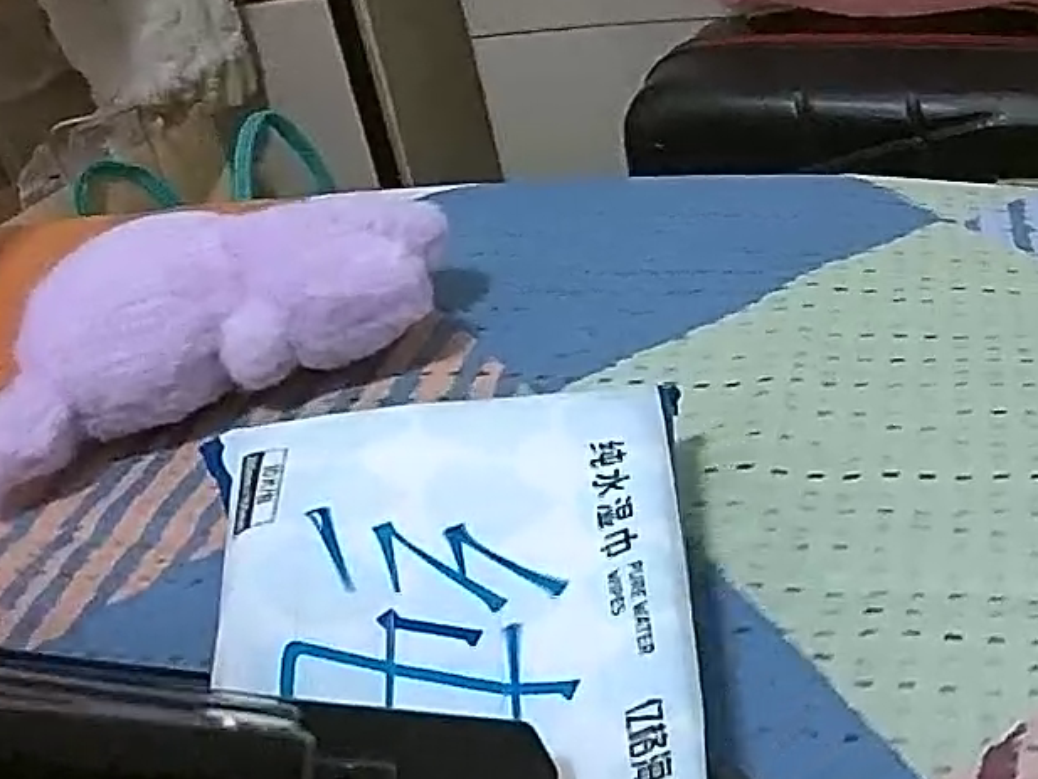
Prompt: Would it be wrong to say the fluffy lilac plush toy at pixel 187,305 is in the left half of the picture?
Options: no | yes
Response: no

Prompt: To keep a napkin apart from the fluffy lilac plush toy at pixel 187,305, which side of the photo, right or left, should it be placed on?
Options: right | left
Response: right

